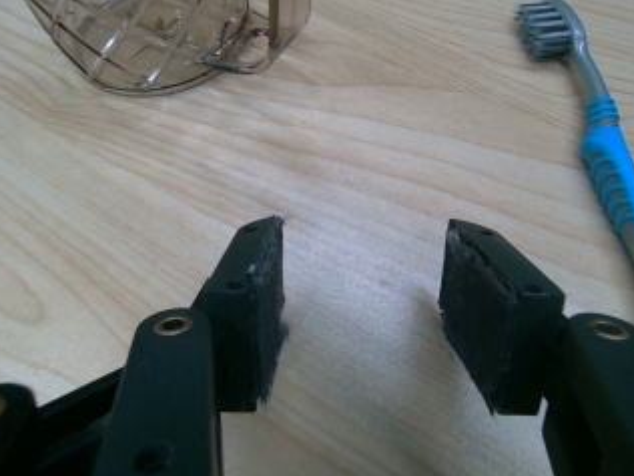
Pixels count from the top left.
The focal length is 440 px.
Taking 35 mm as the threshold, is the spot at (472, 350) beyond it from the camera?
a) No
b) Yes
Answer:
b)
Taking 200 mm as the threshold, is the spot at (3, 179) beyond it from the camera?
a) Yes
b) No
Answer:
b)
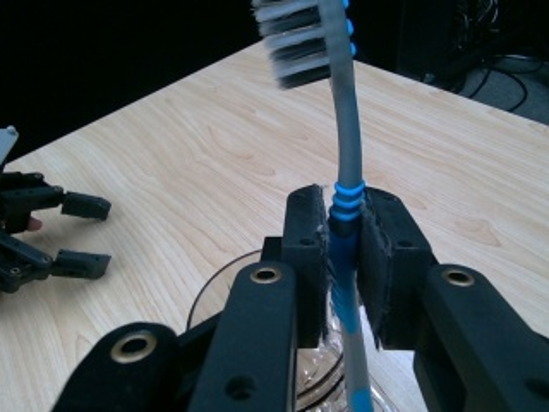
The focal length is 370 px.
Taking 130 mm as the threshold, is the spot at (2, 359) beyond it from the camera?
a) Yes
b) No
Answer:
a)
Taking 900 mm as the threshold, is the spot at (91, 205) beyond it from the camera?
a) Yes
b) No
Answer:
b)
